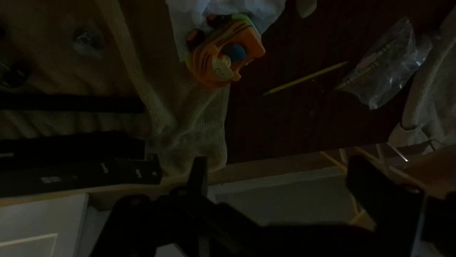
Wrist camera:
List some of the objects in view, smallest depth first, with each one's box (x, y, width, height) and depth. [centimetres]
- clear plastic bag: [62, 14, 43, 46], 36.1 cm
- orange tiger toy car: [186, 14, 79, 74], 36.8 cm
- black bar: [0, 93, 145, 20], 41.5 cm
- black bar: [0, 131, 145, 41], 44.5 cm
- black bar: [0, 159, 162, 38], 46.4 cm
- clear plastic bag: [336, 17, 96, 93], 49.1 cm
- beige towel: [0, 0, 229, 176], 49.8 cm
- beige towel: [389, 7, 67, 141], 64.1 cm

